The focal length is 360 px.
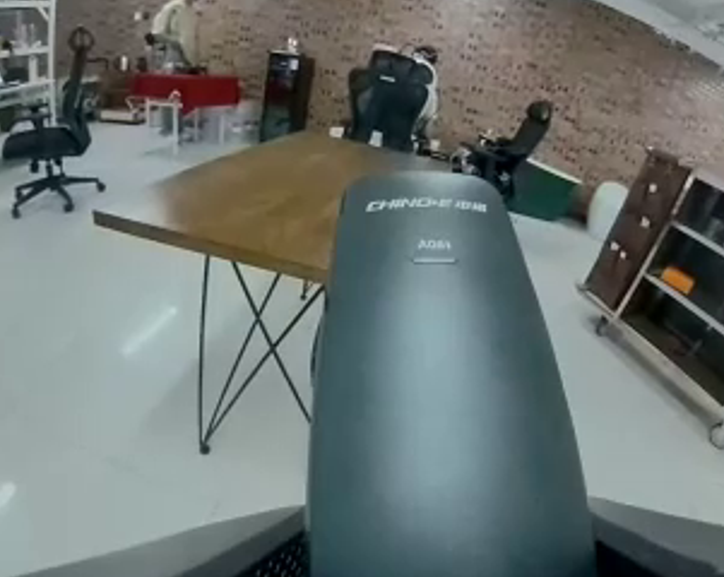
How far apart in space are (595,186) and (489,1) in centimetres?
216.5

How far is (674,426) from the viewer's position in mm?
1129

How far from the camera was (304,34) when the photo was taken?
11.115ft

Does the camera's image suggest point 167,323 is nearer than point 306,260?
No

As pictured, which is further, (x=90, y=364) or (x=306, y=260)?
(x=90, y=364)

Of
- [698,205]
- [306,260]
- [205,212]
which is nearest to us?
[306,260]

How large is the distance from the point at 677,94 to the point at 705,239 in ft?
9.45

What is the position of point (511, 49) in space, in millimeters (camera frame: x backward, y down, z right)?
(-2956, -2339, 1357)

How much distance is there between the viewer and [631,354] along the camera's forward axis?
5.037 ft

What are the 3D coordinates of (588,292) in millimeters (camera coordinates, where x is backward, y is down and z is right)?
(-1677, 11, 1182)

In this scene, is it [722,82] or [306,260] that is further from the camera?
[722,82]

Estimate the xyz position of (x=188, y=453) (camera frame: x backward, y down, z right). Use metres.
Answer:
(-0.898, 0.435, -0.476)

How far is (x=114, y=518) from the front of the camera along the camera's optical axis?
2.330 ft

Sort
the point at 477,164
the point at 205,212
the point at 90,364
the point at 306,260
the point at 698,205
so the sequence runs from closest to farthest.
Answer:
the point at 306,260
the point at 205,212
the point at 90,364
the point at 698,205
the point at 477,164

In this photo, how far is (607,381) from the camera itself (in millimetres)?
1346

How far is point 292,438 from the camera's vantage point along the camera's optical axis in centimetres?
98.9

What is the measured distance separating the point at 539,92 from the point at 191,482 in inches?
155.34

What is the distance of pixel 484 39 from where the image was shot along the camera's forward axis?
2.99 metres

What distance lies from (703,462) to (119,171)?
397.5 centimetres

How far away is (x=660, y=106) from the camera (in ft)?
8.95

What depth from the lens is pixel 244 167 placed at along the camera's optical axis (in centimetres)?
80.1

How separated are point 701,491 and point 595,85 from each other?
3.59m

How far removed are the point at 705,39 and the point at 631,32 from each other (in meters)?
0.85
